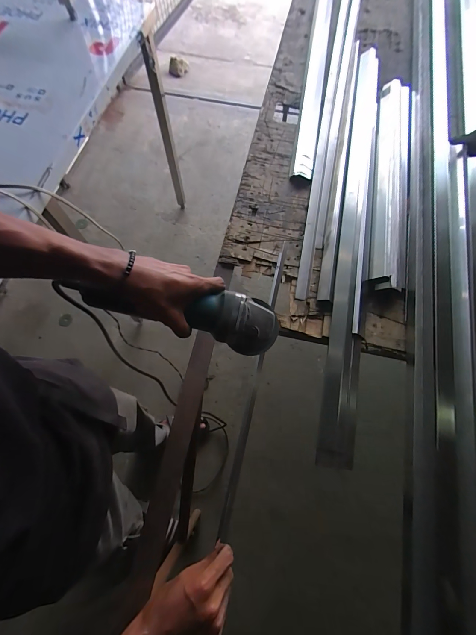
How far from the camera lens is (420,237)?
621 mm

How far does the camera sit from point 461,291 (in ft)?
1.858

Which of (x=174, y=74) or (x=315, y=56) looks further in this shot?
(x=174, y=74)

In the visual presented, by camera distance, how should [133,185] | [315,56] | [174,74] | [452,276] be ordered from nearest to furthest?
[452,276] < [315,56] < [133,185] < [174,74]

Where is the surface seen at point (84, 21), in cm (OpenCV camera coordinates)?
(-44.6, -86.2, 85.4)

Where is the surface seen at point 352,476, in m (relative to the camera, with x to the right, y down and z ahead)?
(0.427, 0.593, 1.096)

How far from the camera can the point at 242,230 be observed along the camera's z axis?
631 mm

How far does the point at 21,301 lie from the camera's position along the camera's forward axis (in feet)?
4.604

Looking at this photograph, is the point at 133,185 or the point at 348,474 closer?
the point at 348,474

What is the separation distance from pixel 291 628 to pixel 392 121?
142.7 centimetres

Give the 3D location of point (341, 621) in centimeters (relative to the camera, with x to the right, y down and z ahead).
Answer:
(34.6, 101.9, 98.5)

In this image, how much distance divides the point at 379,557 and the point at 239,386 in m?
0.769

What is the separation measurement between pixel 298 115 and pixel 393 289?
0.526 meters

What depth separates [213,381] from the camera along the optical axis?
1.294m

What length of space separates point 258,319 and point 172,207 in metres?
1.459

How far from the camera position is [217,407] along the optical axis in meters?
1.262

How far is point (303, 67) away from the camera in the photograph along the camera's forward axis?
32.63 inches

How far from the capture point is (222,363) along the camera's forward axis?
133.5 centimetres

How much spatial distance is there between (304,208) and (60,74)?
38.16 inches

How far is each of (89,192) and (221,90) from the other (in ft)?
3.887

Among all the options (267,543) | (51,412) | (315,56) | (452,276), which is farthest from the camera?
(267,543)

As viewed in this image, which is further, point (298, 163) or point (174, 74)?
point (174, 74)

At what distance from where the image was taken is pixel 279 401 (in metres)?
1.258
